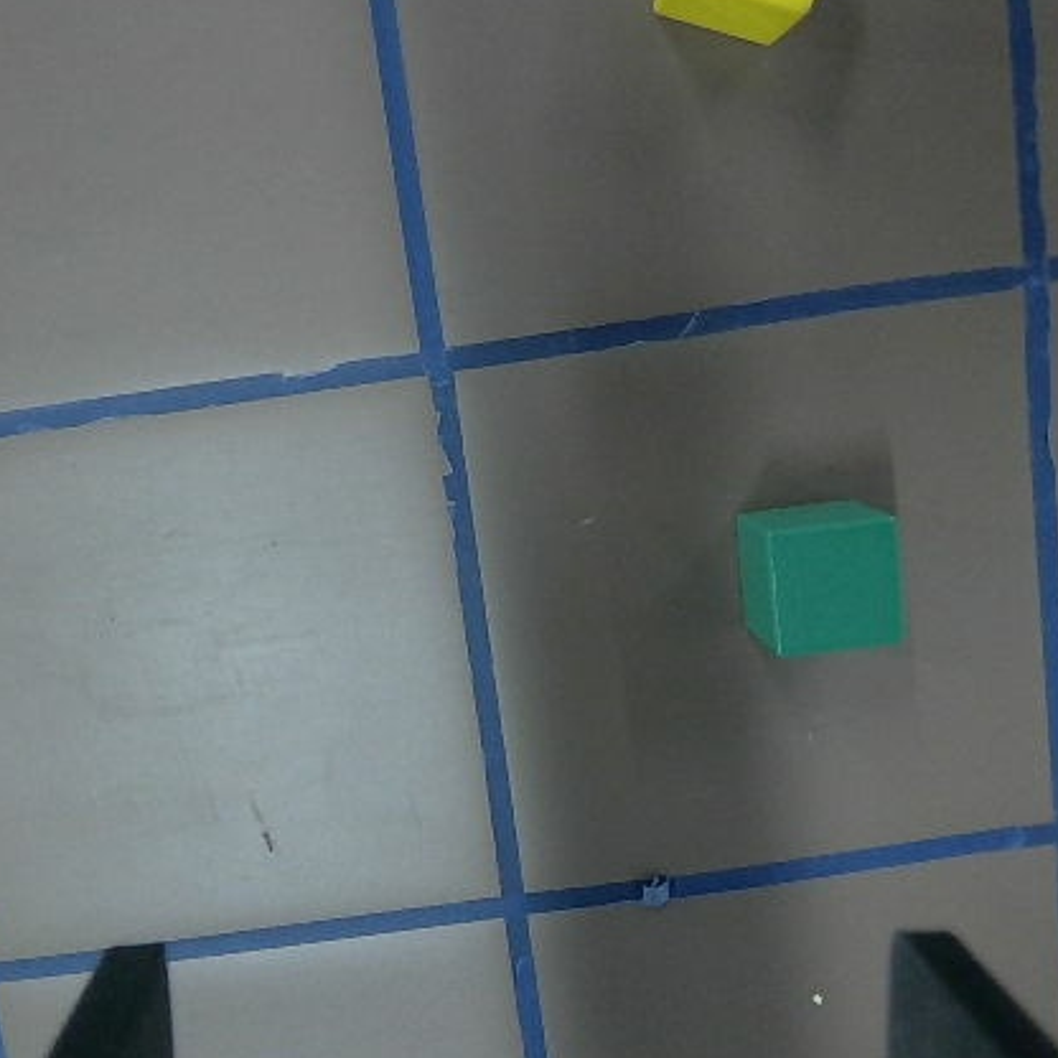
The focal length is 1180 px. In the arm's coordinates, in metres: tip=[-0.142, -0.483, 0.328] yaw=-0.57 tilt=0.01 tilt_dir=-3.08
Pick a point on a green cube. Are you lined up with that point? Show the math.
Green cube: at (820, 563)
Going straight down, the gripper lands at: (470, 584)
Offset right in the image ≈ 0.129 m
Offset up in the image ≈ 0.013 m
Image right, in the arm's axes = (cos(yaw), sin(yaw)) = (cos(-0.57), sin(-0.57)) = (0.842, -0.540)
Image up, in the arm's axes = (-sin(yaw), cos(yaw)) = (0.540, 0.842)
Move = offset right * image right + offset up * image up = 0.129 * (0.842, -0.540) + 0.013 * (0.540, 0.842) = (0.116, -0.059) m
Target = tip + move = (-0.142, -0.483) + (0.116, -0.059) = (-0.026, -0.542) m
Length of the move = sqrt(0.116^2 + (-0.059)^2) = 0.130 m
Lined up (within 0.02 m)? 0.130 >= 0.02, so no
